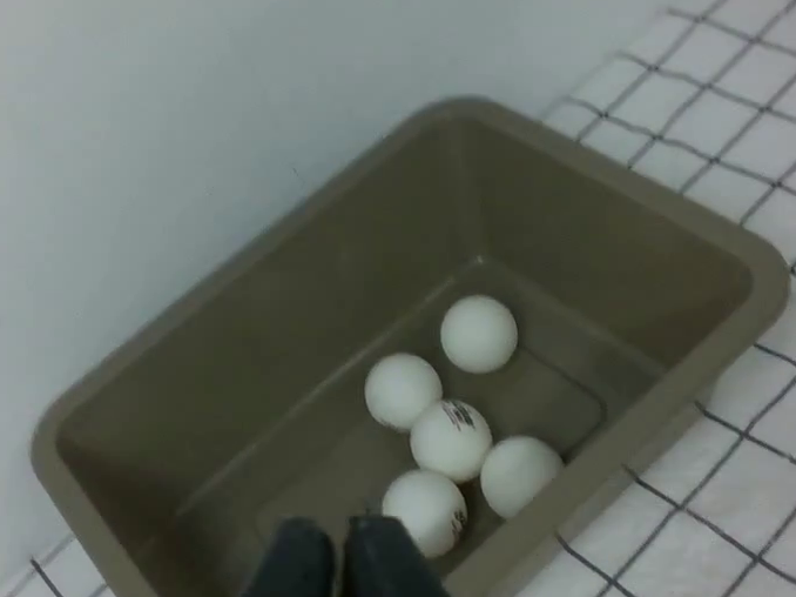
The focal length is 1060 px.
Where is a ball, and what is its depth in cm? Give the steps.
Pixel: (451, 431)
Endpoints: (414, 423), (485, 453)
Size in the image = sqrt((485 - 414)^2 + (453 - 423)^2) = 77 px
Physical size: about 3.7 cm
Depth = focal length * physical size / size in the image = 1060 * 3.7 / 77 = 50.9 cm
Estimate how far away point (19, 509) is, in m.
0.568
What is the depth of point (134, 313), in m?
0.555
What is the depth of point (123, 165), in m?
0.507
